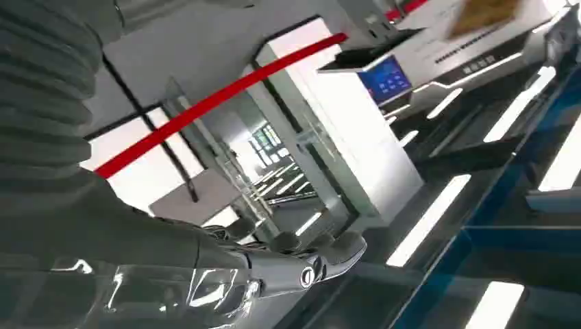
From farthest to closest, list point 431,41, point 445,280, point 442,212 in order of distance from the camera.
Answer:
point 431,41 → point 442,212 → point 445,280

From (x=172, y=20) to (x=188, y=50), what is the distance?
50.4 cm

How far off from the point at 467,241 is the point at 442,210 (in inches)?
30.04

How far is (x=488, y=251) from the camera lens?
231.0cm

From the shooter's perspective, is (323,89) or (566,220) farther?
(323,89)

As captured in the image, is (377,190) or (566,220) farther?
(377,190)

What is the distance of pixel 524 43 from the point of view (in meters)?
6.208

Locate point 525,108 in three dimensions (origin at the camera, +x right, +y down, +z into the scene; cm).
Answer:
(330.9, -82.7, 414.4)

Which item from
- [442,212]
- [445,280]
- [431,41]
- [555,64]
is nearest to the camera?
[445,280]

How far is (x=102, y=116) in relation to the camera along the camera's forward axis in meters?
2.714

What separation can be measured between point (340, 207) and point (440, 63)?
227.40 inches

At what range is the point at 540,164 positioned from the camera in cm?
316.0

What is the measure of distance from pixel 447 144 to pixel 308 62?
356.8 cm

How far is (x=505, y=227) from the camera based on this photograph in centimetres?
212.2

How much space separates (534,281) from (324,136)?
92.79 inches

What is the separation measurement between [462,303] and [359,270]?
144.3 cm

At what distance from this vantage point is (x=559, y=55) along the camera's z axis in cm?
411.4

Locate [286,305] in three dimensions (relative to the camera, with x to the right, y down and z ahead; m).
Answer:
(-0.049, 1.577, 3.367)

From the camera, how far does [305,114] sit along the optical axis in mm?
3610

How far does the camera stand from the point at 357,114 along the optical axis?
3865 mm

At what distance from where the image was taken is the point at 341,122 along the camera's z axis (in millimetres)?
3691

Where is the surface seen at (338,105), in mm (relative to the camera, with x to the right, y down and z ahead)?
(590, -775, 3717)
